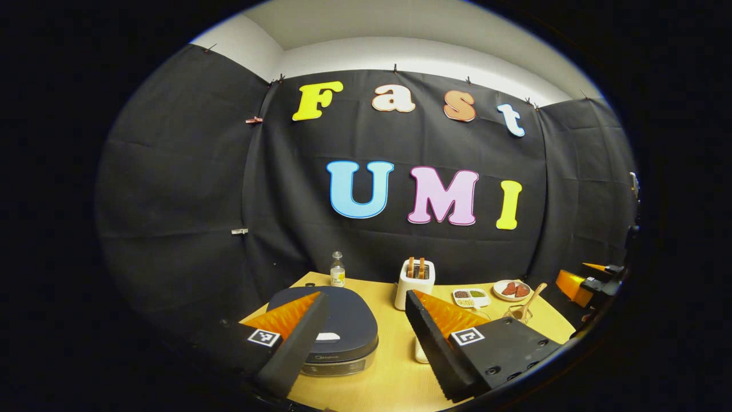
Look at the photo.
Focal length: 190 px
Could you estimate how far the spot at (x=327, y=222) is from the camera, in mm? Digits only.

885

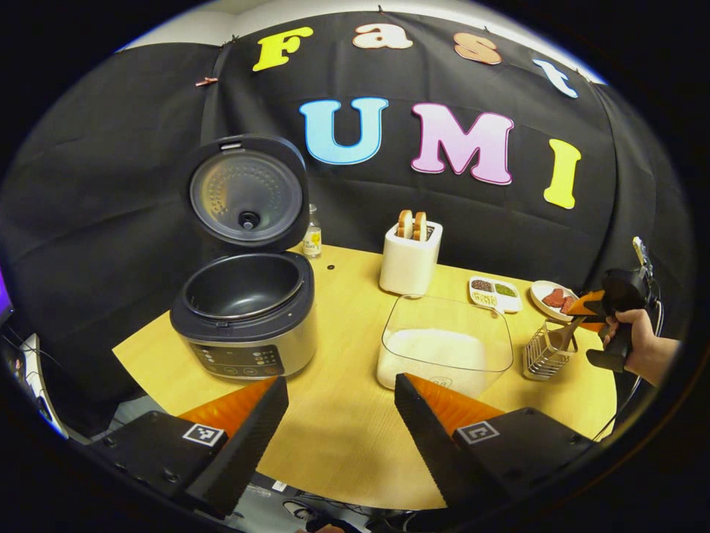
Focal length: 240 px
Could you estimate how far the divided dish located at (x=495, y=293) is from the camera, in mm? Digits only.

577

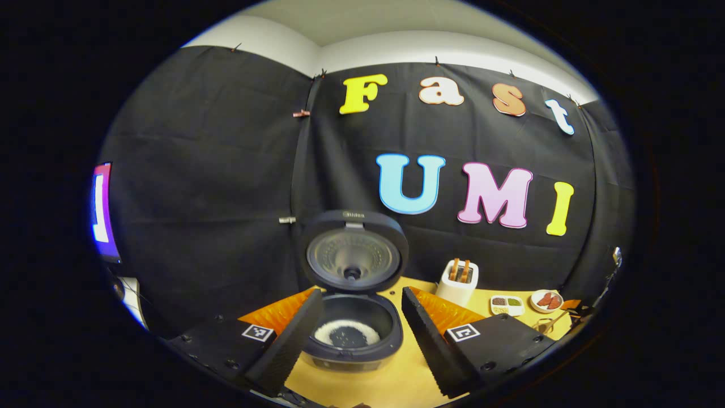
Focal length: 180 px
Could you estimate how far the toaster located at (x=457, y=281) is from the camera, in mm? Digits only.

480

